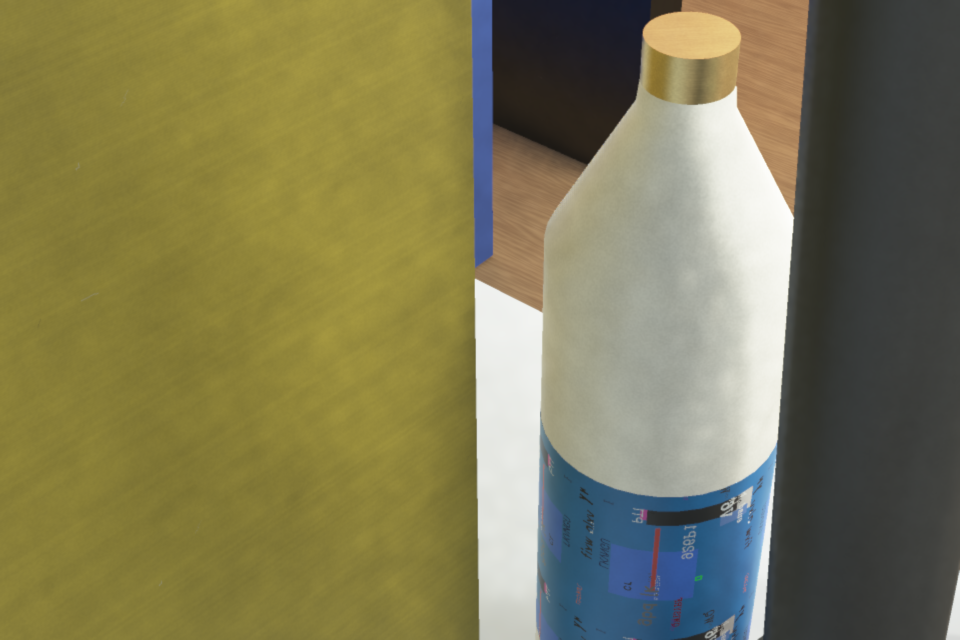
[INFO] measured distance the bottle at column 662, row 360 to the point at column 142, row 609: 7.1in.
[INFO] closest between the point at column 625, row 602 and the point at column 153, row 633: The point at column 153, row 633.
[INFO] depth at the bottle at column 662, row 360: 20.1in.
